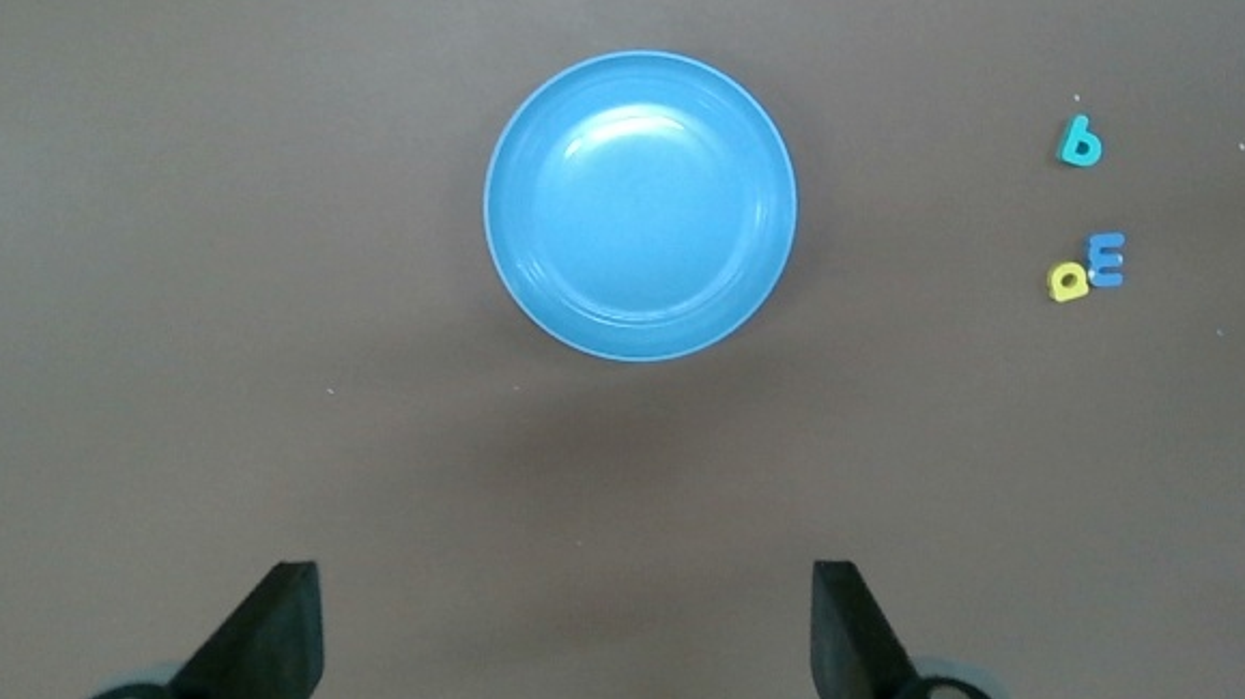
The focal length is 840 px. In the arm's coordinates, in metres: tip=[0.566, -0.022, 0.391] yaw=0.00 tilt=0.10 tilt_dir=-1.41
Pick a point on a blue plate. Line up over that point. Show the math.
Blue plate: at (641, 186)
Where the gripper would land: (596, 249)
Gap right in the picture ≈ 0.031 m
Gap up in the picture ≈ 0.041 m
Picture right, in the arm's axes = (cos(yaw), sin(yaw)) = (cos(0.00), sin(0.00)) = (1.000, 0.000)
Picture up, in the arm's axes = (-sin(yaw), cos(yaw)) = (0.000, 1.000)
Move = gap right * picture right + gap up * picture up = 0.031 * (1.000, 0.000) + 0.041 * (0.000, 1.000) = (0.031, 0.041) m
Target = tip + move = (0.566, -0.022) + (0.031, 0.041) = (0.597, 0.019) m
Distance to move = sqrt(0.031^2 + 0.041^2) = 0.051 m
Already lined up (within 0.02 m)? 0.051 >= 0.02, so no
